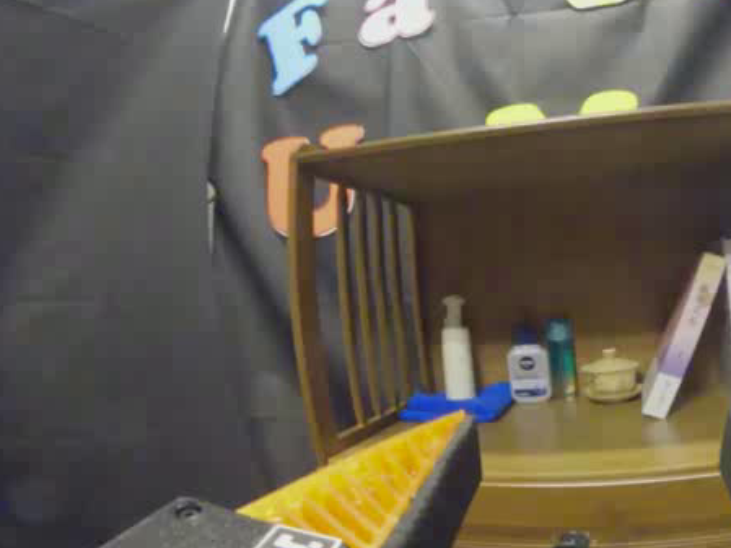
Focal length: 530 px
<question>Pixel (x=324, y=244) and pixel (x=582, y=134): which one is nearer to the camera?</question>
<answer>Pixel (x=582, y=134) is nearer.</answer>
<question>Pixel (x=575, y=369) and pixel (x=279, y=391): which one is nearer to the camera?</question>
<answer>Pixel (x=575, y=369) is nearer.</answer>
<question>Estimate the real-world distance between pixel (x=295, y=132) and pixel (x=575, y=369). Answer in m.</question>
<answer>Around 1.03 m.</answer>
